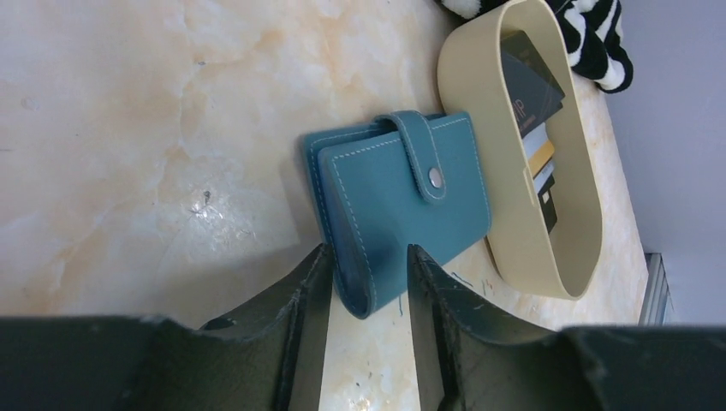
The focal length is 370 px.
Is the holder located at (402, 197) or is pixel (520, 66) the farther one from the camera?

pixel (520, 66)

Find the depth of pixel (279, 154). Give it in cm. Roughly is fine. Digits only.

15

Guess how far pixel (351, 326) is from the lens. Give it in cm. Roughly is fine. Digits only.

17

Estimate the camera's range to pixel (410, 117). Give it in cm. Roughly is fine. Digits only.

17

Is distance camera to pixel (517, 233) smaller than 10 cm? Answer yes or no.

No

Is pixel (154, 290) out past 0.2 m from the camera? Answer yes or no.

No

